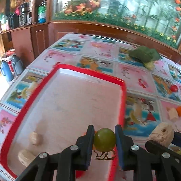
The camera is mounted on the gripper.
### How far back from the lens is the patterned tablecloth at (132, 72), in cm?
Roughly 34.9 centimetres

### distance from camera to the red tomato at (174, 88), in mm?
Roughly 299 millimetres

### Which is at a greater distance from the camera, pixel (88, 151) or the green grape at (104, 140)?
The green grape at (104, 140)

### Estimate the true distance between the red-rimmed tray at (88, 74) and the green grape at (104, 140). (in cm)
Roughly 21.3 centimetres

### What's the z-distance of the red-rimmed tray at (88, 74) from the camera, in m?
Roughly 0.285 metres

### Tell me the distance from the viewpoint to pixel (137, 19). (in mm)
Roughly 936 millimetres

